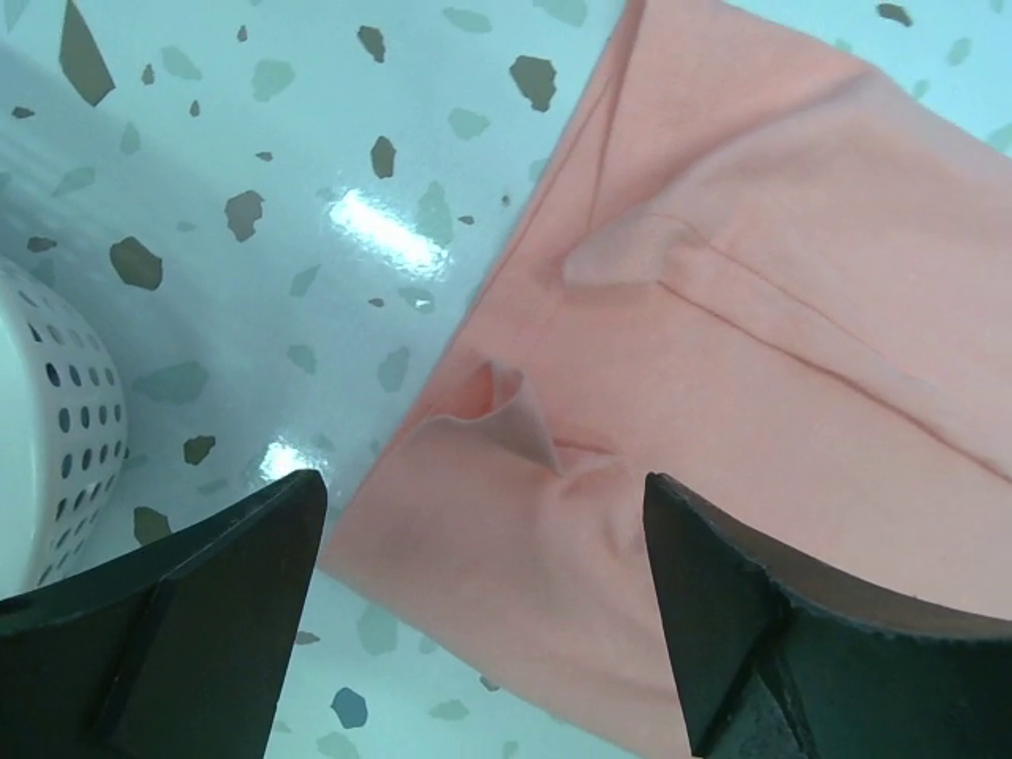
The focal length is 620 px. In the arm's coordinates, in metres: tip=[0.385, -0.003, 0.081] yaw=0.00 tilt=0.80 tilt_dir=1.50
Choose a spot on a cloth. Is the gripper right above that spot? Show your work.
Cloth: at (747, 299)
Going straight down, the gripper lands at: (475, 444)
Gap right in the image: about 0.098 m
Gap up in the image: about 0.052 m
Image right, in the arm's axes = (cos(yaw), sin(yaw)) = (cos(0.00), sin(0.00)) = (1.000, 0.000)
Image up, in the arm's axes = (-sin(yaw), cos(yaw)) = (0.000, 1.000)
Move = gap right * image right + gap up * image up = 0.098 * (1.000, 0.000) + 0.052 * (0.000, 1.000) = (0.098, 0.052) m
New position = tip + move = (0.385, -0.003) + (0.098, 0.052) = (0.483, 0.049) m
Distance to move = sqrt(0.098^2 + 0.052^2) = 0.111 m
Lined up (within 0.02 m)? 0.111 >= 0.02, so no
